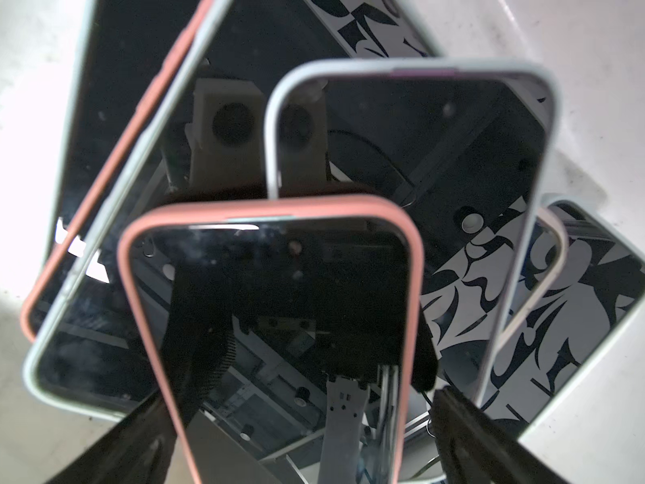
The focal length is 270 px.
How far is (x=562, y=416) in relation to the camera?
0.186 meters

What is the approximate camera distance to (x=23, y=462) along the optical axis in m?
0.122

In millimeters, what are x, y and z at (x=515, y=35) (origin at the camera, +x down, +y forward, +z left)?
(-70, 100, -70)

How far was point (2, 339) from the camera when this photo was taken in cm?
10.4

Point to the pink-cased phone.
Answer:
[273,293]

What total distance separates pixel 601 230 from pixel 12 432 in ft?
0.974

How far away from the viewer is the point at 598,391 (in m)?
0.180

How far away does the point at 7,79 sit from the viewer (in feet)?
0.249

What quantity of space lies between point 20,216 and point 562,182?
0.728ft

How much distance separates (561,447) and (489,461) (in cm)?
17.3

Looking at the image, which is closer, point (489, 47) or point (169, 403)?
point (169, 403)

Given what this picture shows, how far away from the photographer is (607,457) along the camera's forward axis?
168mm

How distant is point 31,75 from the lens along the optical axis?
0.249ft

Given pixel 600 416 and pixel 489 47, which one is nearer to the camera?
pixel 489 47

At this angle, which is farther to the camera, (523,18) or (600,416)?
(600,416)

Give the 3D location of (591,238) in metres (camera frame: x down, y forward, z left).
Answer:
(-0.001, 0.146, -0.141)

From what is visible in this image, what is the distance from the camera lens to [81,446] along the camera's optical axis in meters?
0.127

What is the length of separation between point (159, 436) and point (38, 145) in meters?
0.092
